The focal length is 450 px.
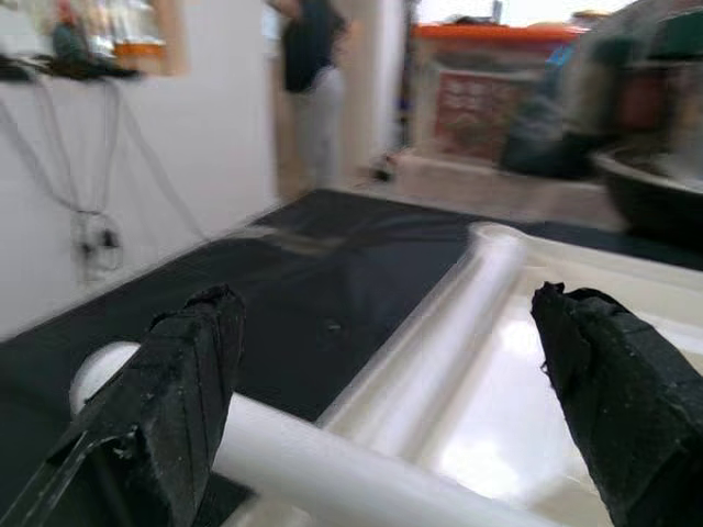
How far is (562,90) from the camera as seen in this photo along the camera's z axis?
874mm

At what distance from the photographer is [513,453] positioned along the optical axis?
260 millimetres

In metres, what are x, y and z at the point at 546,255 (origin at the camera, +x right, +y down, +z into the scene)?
(0.206, -0.004, 0.470)

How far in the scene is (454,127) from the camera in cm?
99.3

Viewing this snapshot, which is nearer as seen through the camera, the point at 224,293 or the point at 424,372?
the point at 224,293

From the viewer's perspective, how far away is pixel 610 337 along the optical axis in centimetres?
7.6

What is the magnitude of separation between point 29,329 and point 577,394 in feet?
1.42

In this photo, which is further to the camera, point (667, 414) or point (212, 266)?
point (212, 266)

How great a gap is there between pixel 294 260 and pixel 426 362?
246 millimetres

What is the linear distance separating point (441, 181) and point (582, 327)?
965 millimetres

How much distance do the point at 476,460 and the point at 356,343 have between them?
0.14m

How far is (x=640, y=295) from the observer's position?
41.8 cm

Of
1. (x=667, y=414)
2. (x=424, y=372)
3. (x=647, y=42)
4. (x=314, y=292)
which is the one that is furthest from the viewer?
(x=647, y=42)

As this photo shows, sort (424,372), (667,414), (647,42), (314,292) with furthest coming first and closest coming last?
(647,42), (314,292), (424,372), (667,414)

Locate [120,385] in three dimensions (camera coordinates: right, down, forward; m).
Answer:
(-0.034, 0.019, 0.065)

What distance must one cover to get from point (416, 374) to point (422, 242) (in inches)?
11.76

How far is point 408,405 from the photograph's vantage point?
269mm

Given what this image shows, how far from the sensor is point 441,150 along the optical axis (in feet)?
3.37

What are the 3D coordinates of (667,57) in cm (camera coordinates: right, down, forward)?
(43.8, -28.0, 61.6)

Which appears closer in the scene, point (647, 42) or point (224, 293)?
point (224, 293)

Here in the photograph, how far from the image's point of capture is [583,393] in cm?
8.2

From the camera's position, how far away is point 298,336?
1.243 feet

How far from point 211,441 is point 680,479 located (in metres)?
0.07
